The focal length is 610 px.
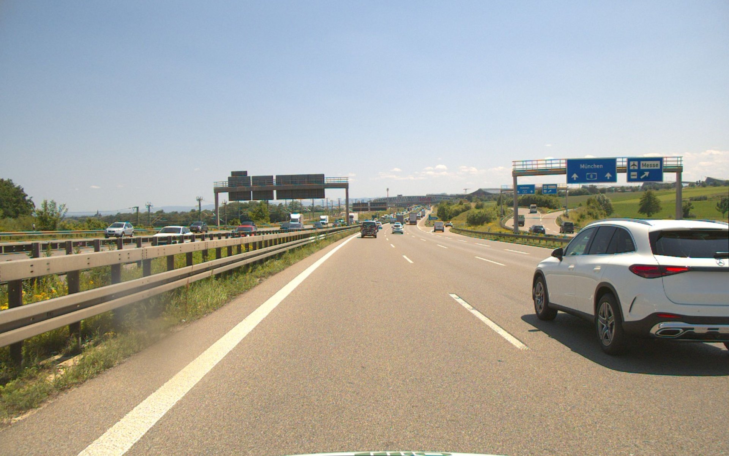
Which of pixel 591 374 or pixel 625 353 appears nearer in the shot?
pixel 591 374

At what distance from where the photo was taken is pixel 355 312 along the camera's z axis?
11.1 metres

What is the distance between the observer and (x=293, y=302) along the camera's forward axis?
12467 millimetres

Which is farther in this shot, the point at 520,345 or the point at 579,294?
the point at 579,294

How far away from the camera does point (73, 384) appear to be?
18.9 feet

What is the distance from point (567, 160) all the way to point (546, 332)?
60.0 metres

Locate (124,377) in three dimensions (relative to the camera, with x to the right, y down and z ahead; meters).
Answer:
(-2.53, 1.50, 6.31)

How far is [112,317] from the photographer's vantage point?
8.40 m

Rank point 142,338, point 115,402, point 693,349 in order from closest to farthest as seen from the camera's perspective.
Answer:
point 115,402, point 693,349, point 142,338

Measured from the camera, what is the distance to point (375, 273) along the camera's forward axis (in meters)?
20.2

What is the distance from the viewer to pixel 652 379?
6.36m

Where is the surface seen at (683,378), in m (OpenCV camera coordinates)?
(3.15, 1.48, 6.17)

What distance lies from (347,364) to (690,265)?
3.74 metres

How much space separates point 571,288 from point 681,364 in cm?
307

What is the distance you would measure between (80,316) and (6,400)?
171 centimetres

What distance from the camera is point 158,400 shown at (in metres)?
5.43

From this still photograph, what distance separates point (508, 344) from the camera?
8.29 meters

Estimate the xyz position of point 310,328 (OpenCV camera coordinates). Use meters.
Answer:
(-0.92, 1.52, 9.35)

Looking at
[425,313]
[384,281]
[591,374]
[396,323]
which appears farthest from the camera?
[384,281]

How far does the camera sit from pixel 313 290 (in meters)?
14.7

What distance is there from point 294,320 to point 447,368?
13.0ft

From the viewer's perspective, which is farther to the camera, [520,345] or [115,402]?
[520,345]

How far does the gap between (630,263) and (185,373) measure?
5233 millimetres
